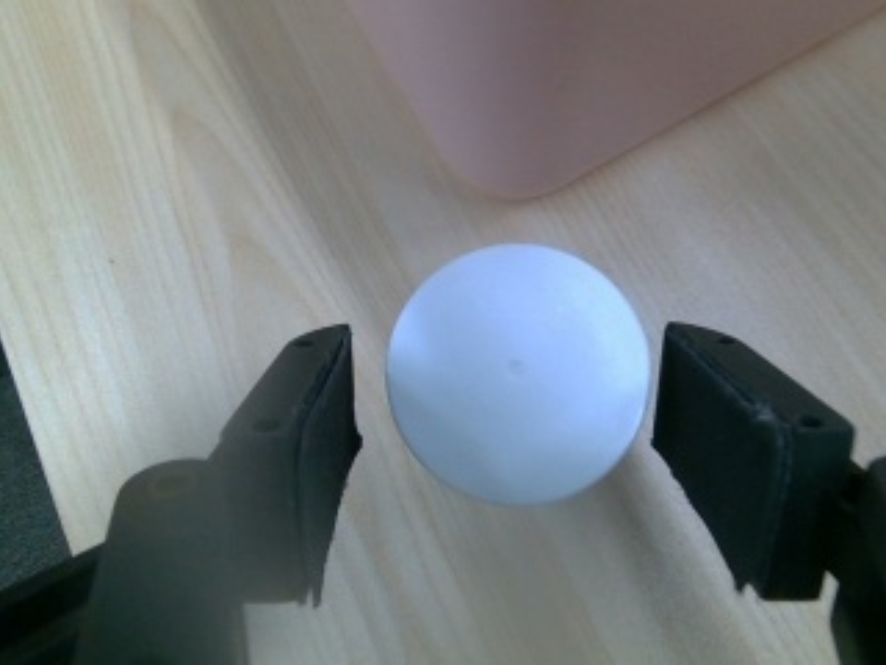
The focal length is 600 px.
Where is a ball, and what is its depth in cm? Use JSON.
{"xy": [516, 367], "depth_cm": 9.3}
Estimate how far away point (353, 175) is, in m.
0.16
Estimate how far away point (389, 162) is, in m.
0.16
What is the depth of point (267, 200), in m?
0.16
